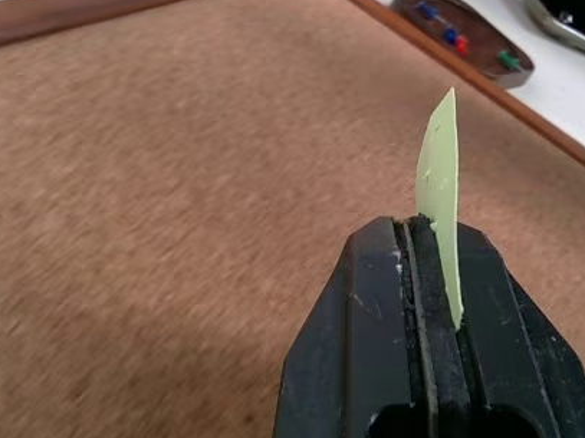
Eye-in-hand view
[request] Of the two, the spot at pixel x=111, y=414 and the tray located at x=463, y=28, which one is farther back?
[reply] The tray located at x=463, y=28
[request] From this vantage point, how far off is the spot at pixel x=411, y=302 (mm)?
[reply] 68 millimeters
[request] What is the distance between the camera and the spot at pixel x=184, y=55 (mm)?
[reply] 210 millimeters
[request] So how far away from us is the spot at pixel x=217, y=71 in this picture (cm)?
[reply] 21.2 centimeters
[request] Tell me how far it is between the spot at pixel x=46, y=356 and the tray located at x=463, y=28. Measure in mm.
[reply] 341 millimeters
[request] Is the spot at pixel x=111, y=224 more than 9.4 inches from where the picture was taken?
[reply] No
